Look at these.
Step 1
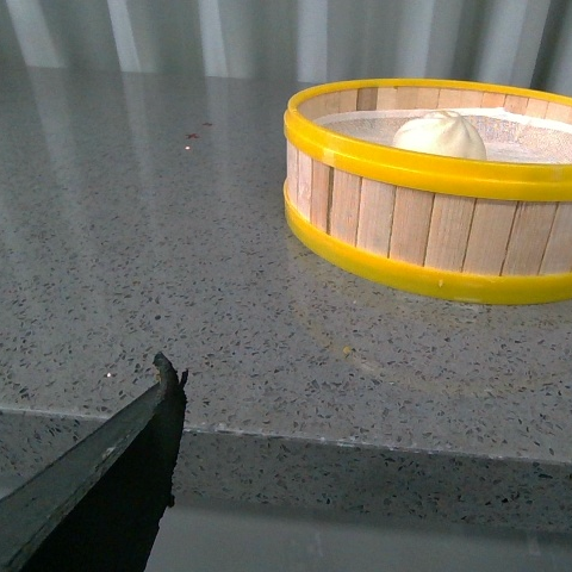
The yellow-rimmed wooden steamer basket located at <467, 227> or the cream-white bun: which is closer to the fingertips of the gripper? the yellow-rimmed wooden steamer basket
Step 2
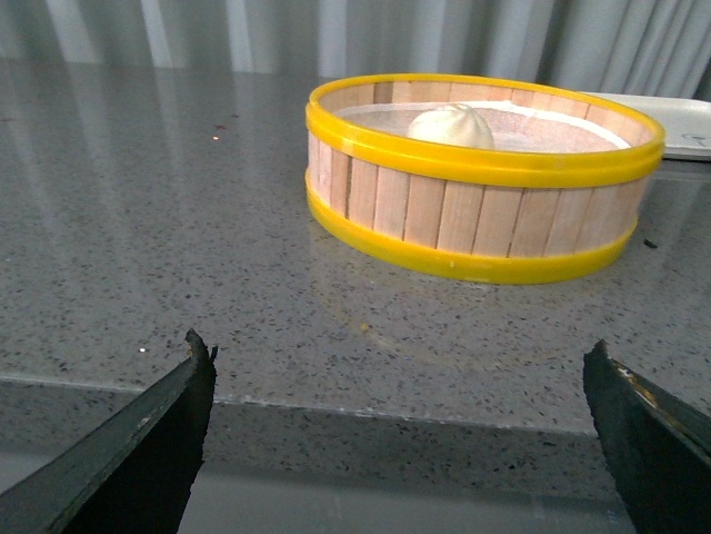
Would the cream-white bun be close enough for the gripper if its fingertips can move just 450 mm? yes
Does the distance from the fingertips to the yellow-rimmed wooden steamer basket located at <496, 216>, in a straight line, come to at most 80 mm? no
